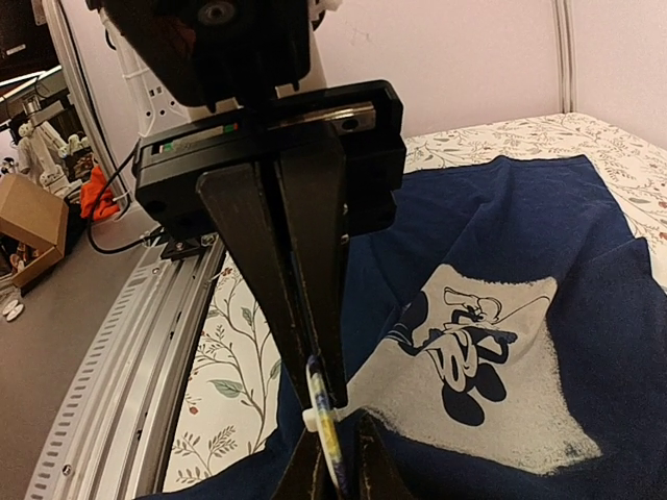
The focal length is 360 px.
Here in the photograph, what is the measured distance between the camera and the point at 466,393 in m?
0.18

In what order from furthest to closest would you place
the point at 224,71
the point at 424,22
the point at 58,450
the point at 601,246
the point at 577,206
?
the point at 424,22, the point at 577,206, the point at 601,246, the point at 58,450, the point at 224,71

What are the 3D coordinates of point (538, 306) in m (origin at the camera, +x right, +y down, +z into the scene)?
(0.152, 0.044, 0.234)

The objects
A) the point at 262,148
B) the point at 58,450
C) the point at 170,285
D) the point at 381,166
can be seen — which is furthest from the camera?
the point at 170,285

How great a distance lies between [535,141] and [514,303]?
400mm

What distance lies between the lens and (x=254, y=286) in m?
0.10

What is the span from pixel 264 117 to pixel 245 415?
0.651 ft

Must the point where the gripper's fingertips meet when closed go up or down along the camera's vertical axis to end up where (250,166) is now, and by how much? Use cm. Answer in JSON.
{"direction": "up", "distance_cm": 7.7}

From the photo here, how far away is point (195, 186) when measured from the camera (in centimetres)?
11.1

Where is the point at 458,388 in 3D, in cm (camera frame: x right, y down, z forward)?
(7.1, 8.0, 18.6)

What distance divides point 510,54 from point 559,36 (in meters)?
0.14

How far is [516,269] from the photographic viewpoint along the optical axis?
275 mm

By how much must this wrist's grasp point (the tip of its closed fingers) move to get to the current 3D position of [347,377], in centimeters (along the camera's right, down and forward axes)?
(0.7, 3.5, 13.7)

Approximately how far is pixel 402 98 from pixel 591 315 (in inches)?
22.14

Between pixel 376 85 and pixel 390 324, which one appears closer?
pixel 376 85

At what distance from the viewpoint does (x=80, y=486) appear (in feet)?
0.58

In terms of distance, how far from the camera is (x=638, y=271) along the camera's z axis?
0.23m

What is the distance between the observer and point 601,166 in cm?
39.6

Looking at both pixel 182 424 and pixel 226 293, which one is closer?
pixel 182 424

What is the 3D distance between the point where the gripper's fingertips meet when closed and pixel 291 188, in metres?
0.07

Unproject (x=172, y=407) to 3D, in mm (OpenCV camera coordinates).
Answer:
(-127, 125, 239)

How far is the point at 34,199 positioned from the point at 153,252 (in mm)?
379

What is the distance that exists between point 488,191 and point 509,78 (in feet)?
1.36

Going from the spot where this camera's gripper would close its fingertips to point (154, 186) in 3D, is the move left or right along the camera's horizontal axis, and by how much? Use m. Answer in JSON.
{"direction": "left", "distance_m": 0.060}

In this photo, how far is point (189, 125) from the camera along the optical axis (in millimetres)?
116

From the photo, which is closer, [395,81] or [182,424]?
[182,424]

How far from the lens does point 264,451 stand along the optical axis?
0.19 m
